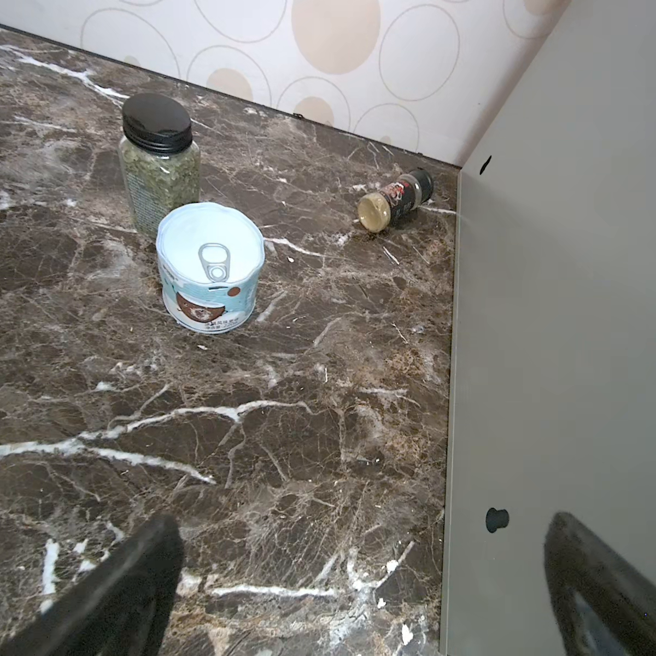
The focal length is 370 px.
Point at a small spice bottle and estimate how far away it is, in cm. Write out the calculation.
Position in the image: (159, 153)
Endpoints: (122, 172), (199, 154)
Size in pixels = sqrt((199 - 122)^2 + (172 - 154)^2) = 79 px
Real size: about 5.6 cm
Distance = focal length * real size / size in pixels = 370 * 5.6 / 79 = 26.2 cm
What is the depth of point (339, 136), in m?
0.494
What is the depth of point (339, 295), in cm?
36.9
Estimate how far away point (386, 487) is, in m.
0.296
